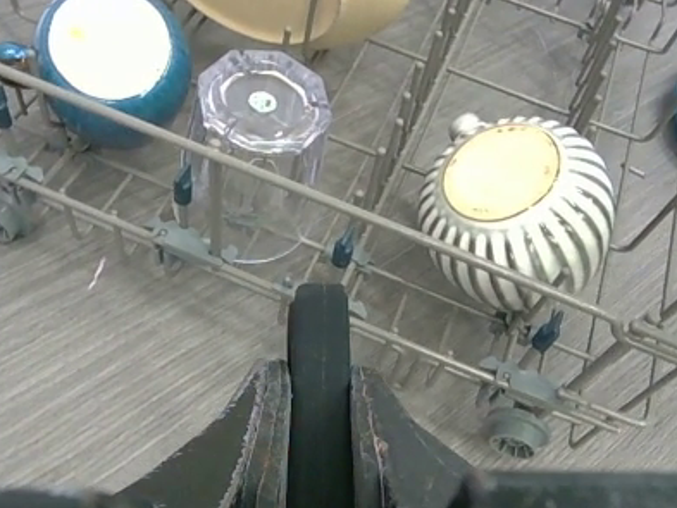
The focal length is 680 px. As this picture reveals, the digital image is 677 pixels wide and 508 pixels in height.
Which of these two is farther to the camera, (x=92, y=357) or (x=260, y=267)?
(x=260, y=267)

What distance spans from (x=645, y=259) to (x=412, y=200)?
0.177 metres

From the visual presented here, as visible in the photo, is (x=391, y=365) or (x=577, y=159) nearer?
(x=577, y=159)

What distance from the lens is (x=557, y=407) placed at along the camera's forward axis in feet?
1.057

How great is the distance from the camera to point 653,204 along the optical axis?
0.521 metres

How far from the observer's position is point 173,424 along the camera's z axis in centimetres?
36.9

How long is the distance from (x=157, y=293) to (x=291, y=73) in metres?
0.157

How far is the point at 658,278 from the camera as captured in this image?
0.485 meters

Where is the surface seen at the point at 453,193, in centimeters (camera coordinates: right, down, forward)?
(5.8, -3.0, 34.4)

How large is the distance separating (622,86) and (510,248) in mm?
347

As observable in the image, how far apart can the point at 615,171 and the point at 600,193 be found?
22.3 centimetres

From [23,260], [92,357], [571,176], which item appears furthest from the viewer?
[23,260]

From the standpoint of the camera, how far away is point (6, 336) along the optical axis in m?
0.381

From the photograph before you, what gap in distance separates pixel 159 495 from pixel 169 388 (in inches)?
12.46

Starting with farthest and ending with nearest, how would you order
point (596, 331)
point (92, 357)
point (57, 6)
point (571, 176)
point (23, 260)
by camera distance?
point (596, 331)
point (23, 260)
point (92, 357)
point (57, 6)
point (571, 176)

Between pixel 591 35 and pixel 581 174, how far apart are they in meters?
0.303

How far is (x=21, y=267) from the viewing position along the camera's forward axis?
0.406m

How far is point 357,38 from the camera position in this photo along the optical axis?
45.6 cm

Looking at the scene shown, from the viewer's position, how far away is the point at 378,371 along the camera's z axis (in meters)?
0.406

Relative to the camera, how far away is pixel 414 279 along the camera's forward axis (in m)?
0.443

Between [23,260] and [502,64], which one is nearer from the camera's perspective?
[23,260]

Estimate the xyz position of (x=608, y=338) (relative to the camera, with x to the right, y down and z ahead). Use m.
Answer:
(0.181, 0.057, 0.448)

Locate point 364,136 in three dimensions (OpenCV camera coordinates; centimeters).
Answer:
(1.9, -8.5, 50.3)
